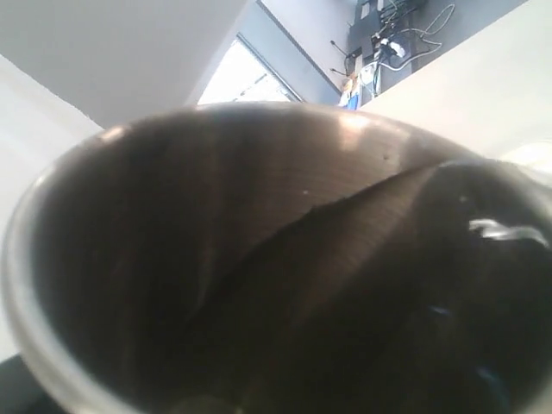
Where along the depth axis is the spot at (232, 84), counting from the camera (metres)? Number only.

2.33

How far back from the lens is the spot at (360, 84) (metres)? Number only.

2.23

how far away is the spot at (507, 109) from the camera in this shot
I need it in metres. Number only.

0.42

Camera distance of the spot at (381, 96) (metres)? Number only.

0.64

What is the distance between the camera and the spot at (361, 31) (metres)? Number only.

2.60

